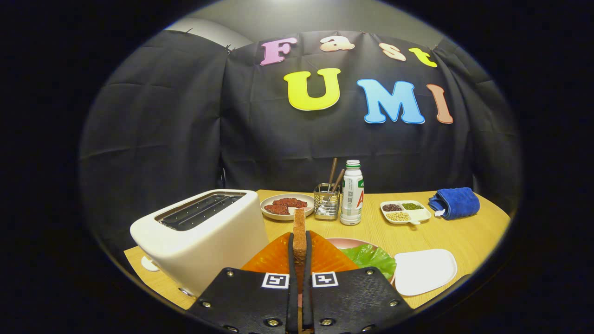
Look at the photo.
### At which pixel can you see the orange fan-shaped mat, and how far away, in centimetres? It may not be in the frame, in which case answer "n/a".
<274, 257>, 8.8 cm

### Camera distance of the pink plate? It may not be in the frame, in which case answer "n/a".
28.4 cm

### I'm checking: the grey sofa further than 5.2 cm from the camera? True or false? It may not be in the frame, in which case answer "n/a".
n/a

